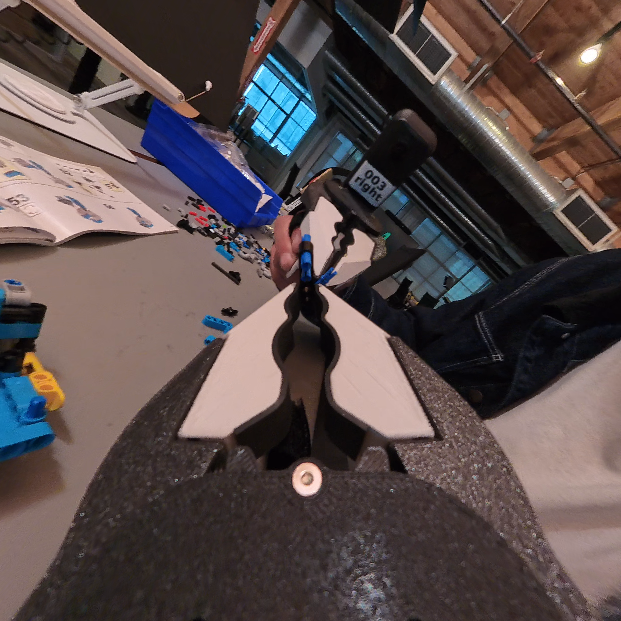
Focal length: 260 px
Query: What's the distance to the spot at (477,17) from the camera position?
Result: Approx. 284.9 centimeters.
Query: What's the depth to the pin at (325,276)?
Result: Approx. 14.9 centimeters.
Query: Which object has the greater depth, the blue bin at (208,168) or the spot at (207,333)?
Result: The blue bin at (208,168).
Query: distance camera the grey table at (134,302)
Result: Approx. 22.4 centimeters.
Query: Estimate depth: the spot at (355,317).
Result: Approx. 10.6 centimeters.
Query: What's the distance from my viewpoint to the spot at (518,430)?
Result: Approx. 28.2 centimeters.
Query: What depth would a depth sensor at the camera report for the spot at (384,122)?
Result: Approx. 496.8 centimeters.
